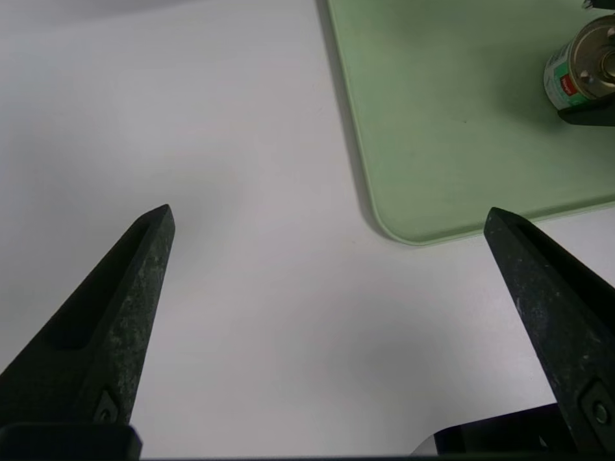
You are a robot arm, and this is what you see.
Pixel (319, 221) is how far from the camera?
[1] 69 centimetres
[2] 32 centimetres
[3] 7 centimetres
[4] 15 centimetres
[2]
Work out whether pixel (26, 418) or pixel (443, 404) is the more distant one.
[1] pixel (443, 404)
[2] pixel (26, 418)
[1]
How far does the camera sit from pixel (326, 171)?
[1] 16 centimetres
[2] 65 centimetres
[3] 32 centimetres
[3]
